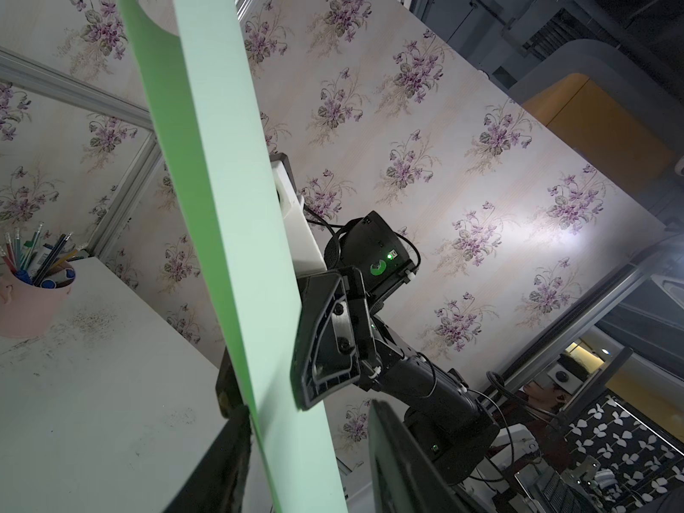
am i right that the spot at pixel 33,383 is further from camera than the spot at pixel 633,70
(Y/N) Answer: N
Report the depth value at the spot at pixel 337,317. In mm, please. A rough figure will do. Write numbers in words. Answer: one hundred eighty-four millimetres
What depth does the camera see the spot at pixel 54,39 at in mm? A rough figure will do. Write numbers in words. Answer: four hundred two millimetres
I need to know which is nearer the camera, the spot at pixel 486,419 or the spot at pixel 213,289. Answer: the spot at pixel 213,289
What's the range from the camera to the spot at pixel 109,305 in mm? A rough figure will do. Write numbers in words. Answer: six hundred forty-four millimetres
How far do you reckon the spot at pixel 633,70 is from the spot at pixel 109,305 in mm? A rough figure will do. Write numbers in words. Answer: two thousand six hundred eighty-three millimetres
